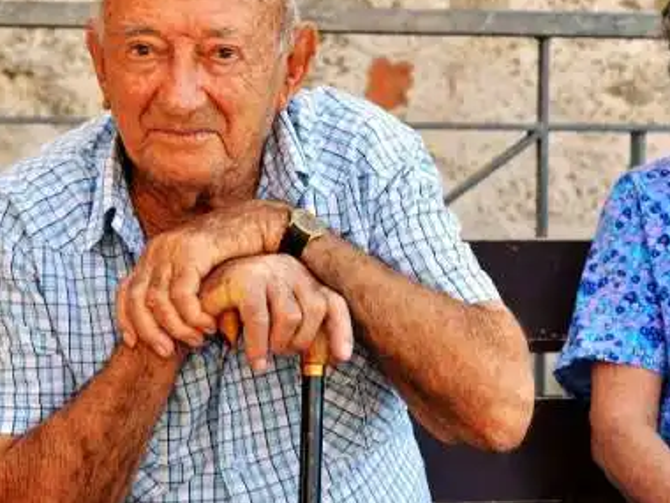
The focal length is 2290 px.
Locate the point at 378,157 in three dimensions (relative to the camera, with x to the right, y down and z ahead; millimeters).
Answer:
(47, -102, 2503)

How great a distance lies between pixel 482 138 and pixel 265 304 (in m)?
3.02

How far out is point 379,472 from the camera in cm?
249

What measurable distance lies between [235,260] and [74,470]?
275mm

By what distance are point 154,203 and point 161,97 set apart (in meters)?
0.17

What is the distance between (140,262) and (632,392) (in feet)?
2.53

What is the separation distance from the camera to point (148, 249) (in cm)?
224

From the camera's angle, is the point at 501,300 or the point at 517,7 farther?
the point at 517,7

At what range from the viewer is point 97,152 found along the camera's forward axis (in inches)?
100

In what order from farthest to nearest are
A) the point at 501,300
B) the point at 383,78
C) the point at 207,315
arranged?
1. the point at 383,78
2. the point at 501,300
3. the point at 207,315

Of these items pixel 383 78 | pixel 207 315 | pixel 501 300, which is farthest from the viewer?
pixel 383 78

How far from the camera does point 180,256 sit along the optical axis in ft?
7.23

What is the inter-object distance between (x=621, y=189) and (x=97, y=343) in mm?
805

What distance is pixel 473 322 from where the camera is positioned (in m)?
2.36

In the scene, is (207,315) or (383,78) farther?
(383,78)

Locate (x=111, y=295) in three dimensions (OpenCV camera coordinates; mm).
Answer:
(-235, 47, 2429)

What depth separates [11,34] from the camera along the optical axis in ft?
16.6

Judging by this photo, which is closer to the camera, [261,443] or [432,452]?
[261,443]

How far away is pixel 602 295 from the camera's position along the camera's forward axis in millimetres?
2807

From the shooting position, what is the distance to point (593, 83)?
5.20m

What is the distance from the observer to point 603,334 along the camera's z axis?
9.10 ft

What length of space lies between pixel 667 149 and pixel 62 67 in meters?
1.38

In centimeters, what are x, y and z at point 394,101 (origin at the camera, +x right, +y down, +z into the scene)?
(13, -34, 514)
